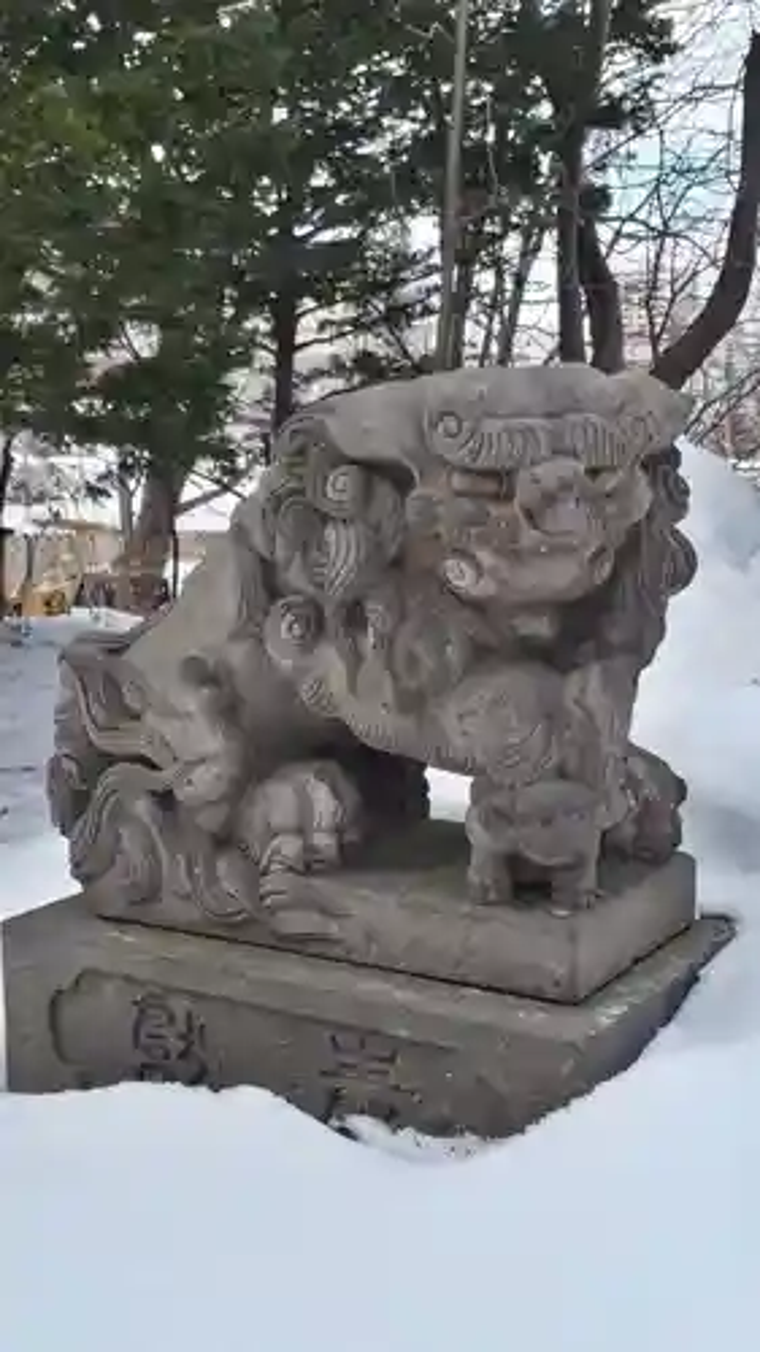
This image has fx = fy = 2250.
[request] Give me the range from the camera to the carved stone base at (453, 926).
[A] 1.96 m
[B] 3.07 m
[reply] [B] 3.07 m
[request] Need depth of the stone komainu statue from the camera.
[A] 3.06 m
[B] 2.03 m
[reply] [A] 3.06 m
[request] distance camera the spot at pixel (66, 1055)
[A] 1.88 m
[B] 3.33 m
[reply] [B] 3.33 m
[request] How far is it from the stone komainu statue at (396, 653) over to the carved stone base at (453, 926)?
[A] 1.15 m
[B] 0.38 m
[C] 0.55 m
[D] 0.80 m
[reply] [B] 0.38 m
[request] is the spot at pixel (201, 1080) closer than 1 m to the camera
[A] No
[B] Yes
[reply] [A] No
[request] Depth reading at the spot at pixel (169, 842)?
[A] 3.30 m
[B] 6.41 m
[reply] [A] 3.30 m
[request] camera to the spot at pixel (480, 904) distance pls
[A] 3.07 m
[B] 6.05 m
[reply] [A] 3.07 m
